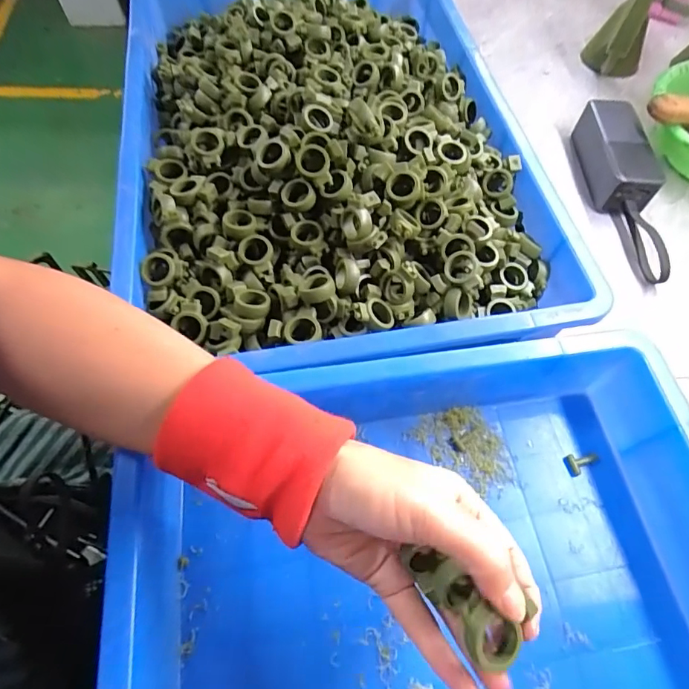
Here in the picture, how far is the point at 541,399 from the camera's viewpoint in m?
0.39

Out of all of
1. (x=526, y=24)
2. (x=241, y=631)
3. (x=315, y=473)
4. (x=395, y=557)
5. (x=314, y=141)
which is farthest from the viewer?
(x=526, y=24)

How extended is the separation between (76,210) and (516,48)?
1735 millimetres

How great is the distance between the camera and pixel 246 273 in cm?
38.4

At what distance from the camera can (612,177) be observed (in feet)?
1.56

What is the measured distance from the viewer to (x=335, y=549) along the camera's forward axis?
0.820 ft

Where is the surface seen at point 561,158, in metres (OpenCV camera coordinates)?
(0.266, -0.228, 0.562)

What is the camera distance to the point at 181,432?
257mm

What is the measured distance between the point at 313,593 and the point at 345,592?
0.072 feet

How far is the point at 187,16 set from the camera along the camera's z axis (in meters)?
0.60

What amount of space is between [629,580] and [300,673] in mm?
234

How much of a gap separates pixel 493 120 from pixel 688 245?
0.799 ft

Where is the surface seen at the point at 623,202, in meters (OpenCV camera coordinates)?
(0.294, -0.149, 0.482)

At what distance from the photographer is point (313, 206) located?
382mm

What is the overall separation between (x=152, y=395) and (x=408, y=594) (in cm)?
17.3

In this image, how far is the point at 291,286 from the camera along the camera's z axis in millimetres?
363

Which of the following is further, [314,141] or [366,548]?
[314,141]

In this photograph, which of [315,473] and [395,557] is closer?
[315,473]

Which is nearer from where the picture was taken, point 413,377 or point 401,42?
point 413,377

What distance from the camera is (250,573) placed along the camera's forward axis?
332 millimetres

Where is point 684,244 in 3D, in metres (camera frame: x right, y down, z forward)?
(0.356, -0.104, 0.479)

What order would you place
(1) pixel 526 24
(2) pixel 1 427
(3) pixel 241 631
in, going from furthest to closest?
(1) pixel 526 24, (2) pixel 1 427, (3) pixel 241 631

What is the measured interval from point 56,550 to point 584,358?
1.400 ft
